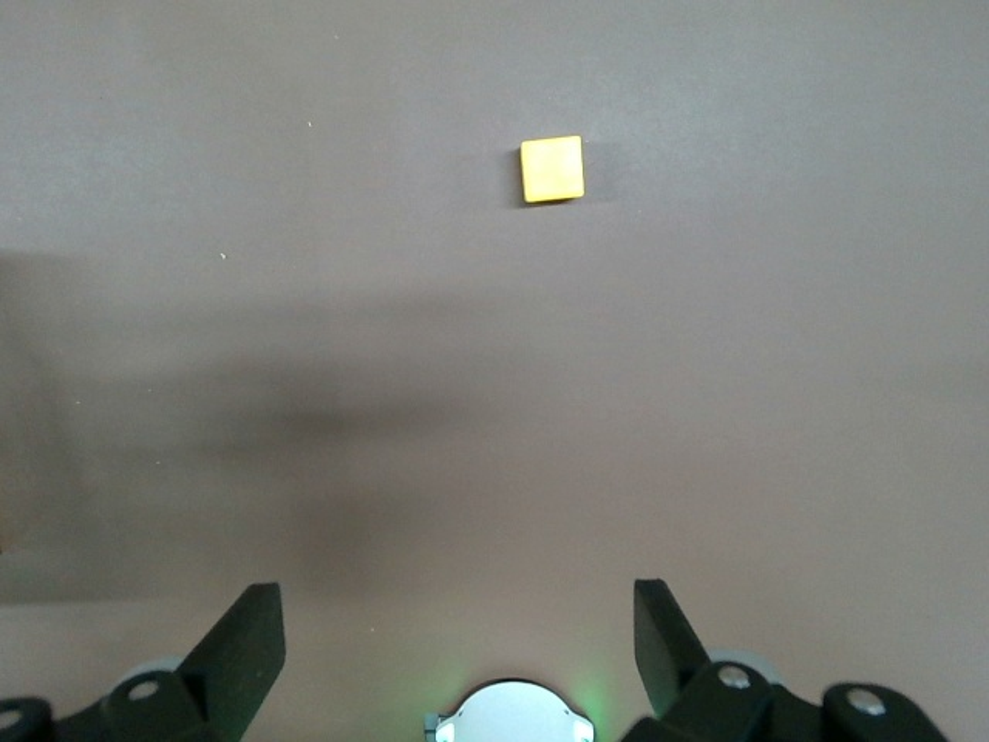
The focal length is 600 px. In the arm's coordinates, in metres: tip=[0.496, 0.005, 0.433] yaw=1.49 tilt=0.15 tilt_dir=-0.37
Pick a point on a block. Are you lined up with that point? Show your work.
Block: pixel (552, 167)
Spot straight below the gripper: (501, 319)
Error right in the picture ≈ 0.046 m
Error up in the picture ≈ 0.138 m
Picture right, in the arm's axes = (cos(yaw), sin(yaw)) = (cos(1.49), sin(1.49)) = (0.081, 0.997)
Picture up, in the arm's axes = (-sin(yaw), cos(yaw)) = (-0.997, 0.081)
Move = error right × picture right + error up × picture up = 0.046 × (0.081, 0.997) + 0.138 × (-0.997, 0.081) = (-0.134, 0.057) m
New position = tip + move = (0.496, 0.005) + (-0.134, 0.057) = (0.362, 0.062) m
Length of the move = √((-0.134)² + 0.057²) = 0.146 m
Lined up (within 0.02 m)? 0.146 ≥ 0.02, so no
